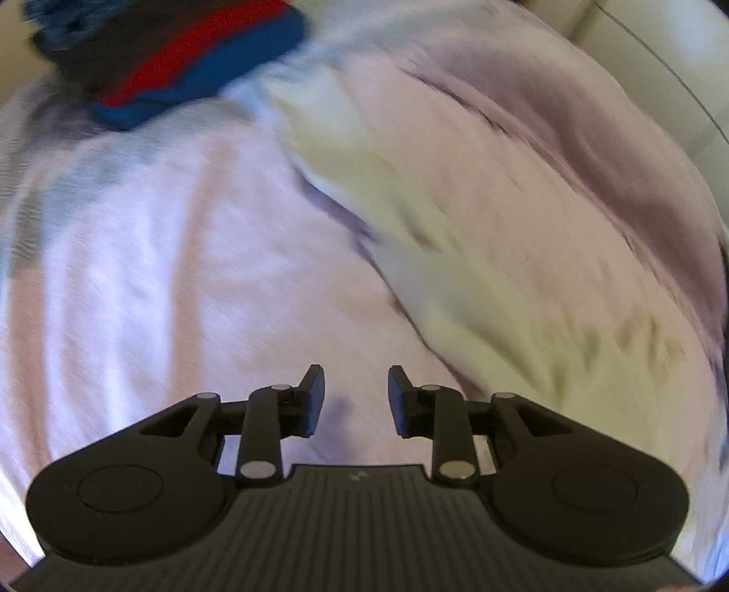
In this image, the depth of pixel (565,203) is roughly 347 millimetres.
Between the pink bedding located at (173,292) and the mauve blanket located at (570,137), the more distant from the lens is the mauve blanket.
Taking pixel (323,436) as the reference, the pale cream garment located at (456,255) is farther away by 89 millimetres.
